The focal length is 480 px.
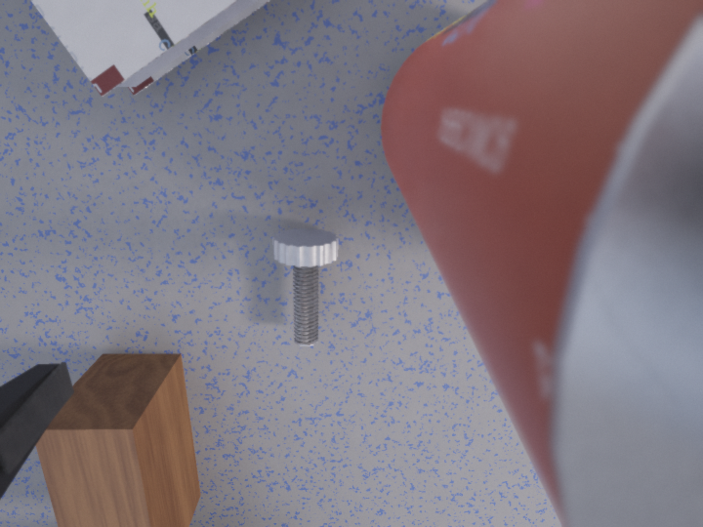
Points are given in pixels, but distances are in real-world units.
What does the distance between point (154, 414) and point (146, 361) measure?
2.4 centimetres

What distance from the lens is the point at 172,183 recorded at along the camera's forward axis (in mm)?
147

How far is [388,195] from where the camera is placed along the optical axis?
0.15 m

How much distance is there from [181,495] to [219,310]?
6.6cm

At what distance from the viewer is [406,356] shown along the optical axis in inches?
6.61

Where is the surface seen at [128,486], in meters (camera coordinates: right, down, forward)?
(-0.063, 0.063, 0.137)

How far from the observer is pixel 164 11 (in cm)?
11.4

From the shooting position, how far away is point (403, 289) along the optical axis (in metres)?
0.16

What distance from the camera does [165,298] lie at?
0.16 m

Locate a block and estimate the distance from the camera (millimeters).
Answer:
(123, 446), 132 millimeters

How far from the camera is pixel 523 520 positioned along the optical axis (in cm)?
19.3

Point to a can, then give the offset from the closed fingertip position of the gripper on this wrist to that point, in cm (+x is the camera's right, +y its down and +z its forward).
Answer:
(572,234), offset (2.1, -2.5, -8.9)

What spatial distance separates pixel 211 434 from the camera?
179 mm

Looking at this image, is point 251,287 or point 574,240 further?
point 251,287

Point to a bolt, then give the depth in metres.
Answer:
(305,255), 0.135 metres

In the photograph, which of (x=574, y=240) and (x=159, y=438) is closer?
(x=574, y=240)

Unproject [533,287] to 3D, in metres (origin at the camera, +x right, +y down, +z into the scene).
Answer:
(0.008, 0.001, 0.023)

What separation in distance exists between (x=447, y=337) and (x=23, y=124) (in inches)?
5.75

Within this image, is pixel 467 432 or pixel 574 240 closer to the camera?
pixel 574 240

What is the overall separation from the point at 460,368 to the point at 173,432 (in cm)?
9.9
